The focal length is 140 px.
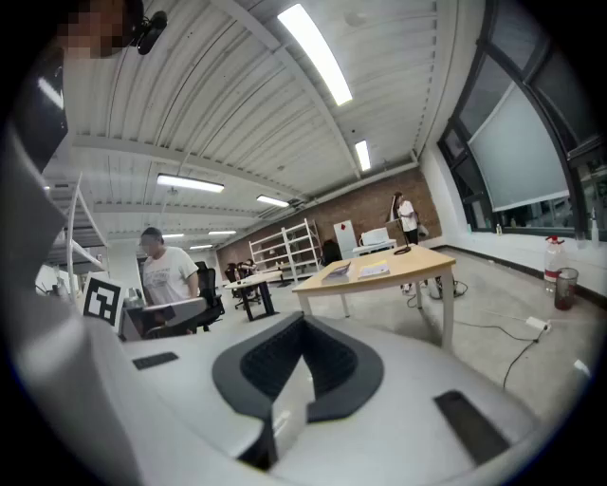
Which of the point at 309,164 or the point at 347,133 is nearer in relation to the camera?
the point at 347,133

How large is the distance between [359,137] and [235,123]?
230.6cm

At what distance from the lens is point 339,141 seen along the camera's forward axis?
224.9cm

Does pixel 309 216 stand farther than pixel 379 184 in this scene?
Yes

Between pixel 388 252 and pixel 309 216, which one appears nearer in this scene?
pixel 388 252

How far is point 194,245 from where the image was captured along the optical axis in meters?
5.359

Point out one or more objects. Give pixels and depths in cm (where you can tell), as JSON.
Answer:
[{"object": "dark book", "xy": [339, 271]}, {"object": "pale book", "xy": [374, 270], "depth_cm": 82.7}]

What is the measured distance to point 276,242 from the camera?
5.608 metres

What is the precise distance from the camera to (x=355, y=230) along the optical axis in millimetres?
4507

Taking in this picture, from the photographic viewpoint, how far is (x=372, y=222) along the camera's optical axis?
421.3 cm

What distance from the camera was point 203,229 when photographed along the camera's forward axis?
5.179m

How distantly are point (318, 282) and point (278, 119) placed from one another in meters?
2.213

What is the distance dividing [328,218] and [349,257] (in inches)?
64.14

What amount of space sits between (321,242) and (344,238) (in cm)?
120.9

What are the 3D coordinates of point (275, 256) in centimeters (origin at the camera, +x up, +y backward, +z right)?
(-59.2, -558.5, -106.2)

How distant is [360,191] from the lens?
430.9 centimetres

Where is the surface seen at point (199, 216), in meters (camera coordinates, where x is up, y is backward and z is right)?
(0.825, -4.095, -3.388)

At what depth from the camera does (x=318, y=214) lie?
16.860ft
